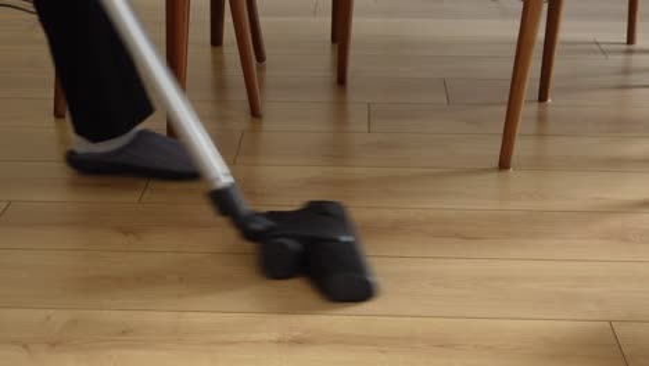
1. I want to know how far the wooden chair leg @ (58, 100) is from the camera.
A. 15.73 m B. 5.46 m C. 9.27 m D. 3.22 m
D. 3.22 m
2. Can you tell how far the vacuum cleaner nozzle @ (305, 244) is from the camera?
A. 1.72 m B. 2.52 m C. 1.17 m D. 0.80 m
B. 2.52 m
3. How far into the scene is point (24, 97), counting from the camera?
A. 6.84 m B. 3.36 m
B. 3.36 m
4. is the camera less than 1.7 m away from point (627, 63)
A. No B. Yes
A. No
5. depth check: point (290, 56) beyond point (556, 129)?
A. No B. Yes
B. Yes
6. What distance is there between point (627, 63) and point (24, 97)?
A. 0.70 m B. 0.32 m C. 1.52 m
C. 1.52 m
